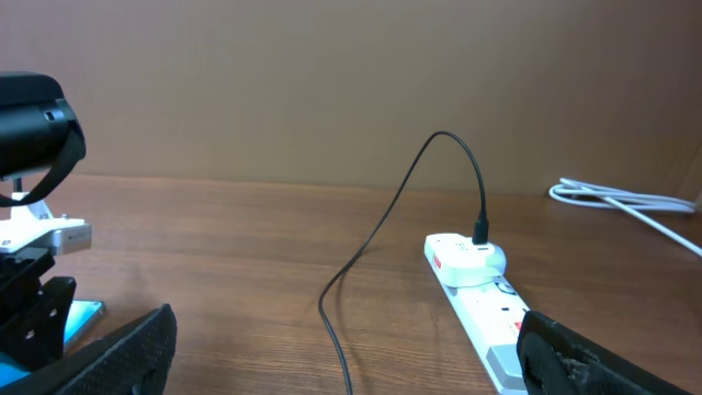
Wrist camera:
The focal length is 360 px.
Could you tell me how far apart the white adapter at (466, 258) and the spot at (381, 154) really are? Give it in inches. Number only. 12.1
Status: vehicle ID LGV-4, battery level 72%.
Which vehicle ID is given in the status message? LGV-4
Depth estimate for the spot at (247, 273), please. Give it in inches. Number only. 16.2
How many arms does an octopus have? Eight arms
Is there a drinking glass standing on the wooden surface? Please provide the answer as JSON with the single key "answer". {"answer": "no"}
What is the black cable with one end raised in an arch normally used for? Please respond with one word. Charging
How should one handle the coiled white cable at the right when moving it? Lift it gently, avoiding sharp bends.
